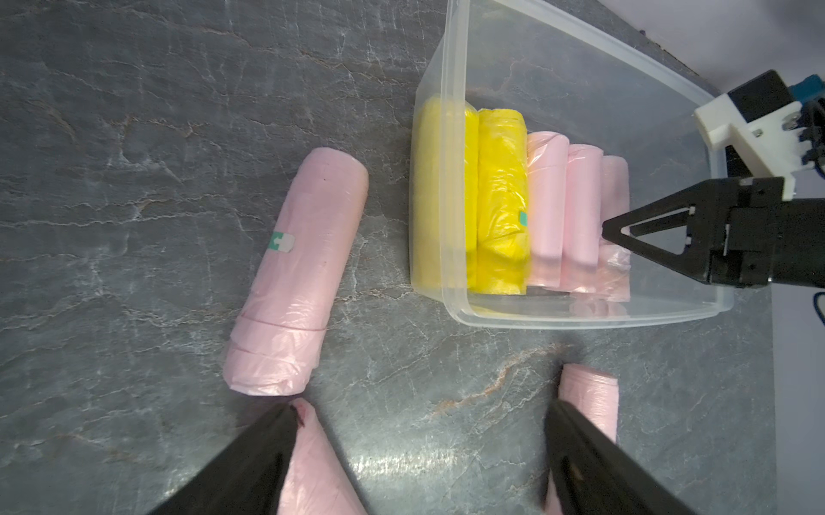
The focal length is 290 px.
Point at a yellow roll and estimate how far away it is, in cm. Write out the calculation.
Pixel: (502, 254)
Opposite edges: (500, 294), (507, 109)
Apparent size = √((507 - 500)² + (294 - 109)²) = 185 px
Physical size ≈ 13.8 cm
Distance = focal length · physical size / apparent size = 290 · 13.8 / 185 = 21.6 cm
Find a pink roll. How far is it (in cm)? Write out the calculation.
Pixel: (279, 331)
Opposite edges: (261, 263), (338, 285)
Apparent size = √((338 - 261)² + (285 - 263)²) = 80 px
Physical size ≈ 4.6 cm
Distance = focal length · physical size / apparent size = 290 · 4.6 / 80 = 16.7 cm
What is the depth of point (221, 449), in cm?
18.8
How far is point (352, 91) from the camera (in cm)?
23.5
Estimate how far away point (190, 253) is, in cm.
18.6
